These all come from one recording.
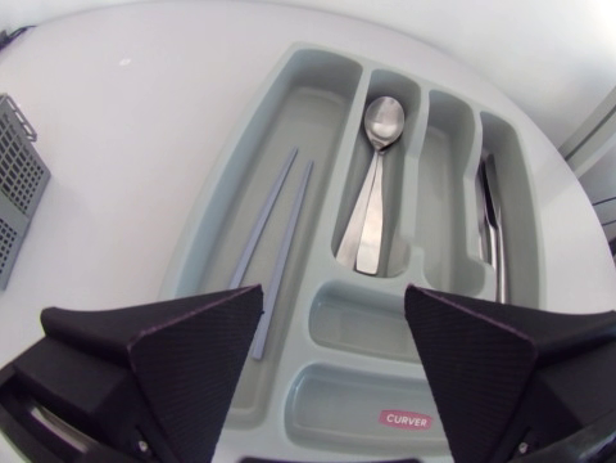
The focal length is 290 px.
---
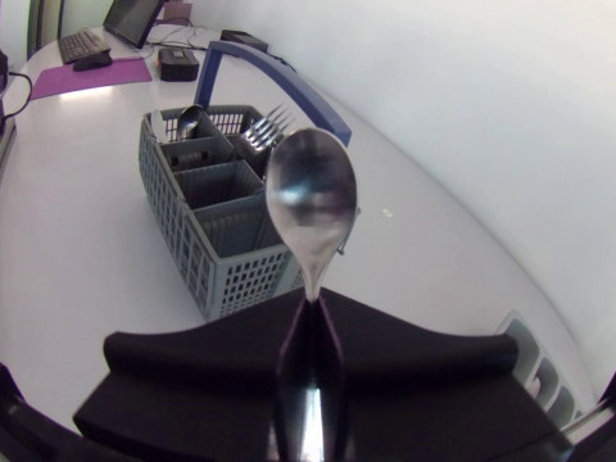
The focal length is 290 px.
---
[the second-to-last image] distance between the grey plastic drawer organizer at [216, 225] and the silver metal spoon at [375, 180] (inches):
5.7
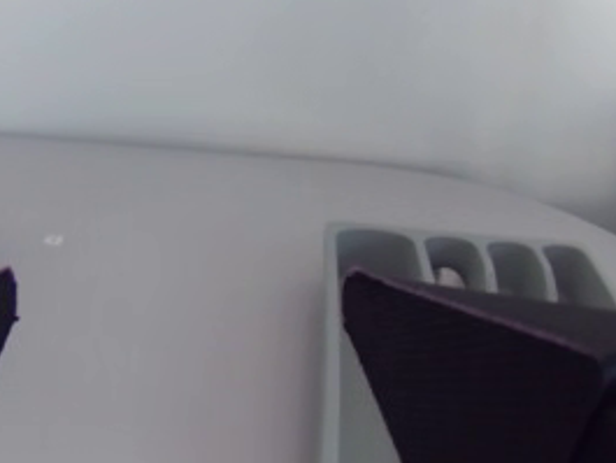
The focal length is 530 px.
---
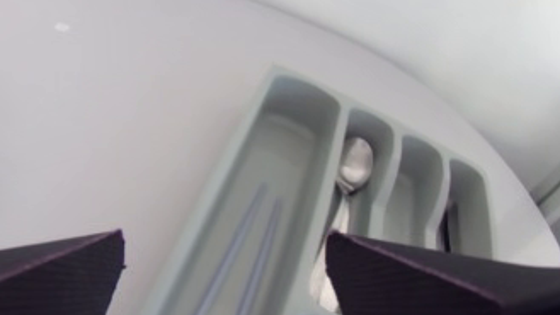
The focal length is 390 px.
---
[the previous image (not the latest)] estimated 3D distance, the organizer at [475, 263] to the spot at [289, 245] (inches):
7.7
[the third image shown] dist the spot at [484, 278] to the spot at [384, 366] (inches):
15.6
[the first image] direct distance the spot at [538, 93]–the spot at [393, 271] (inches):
25.9
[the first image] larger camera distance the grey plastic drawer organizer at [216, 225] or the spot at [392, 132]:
spot at [392, 132]
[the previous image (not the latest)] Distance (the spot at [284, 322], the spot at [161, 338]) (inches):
4.2
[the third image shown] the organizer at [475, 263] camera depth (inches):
18.9
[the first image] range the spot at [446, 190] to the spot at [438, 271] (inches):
3.5
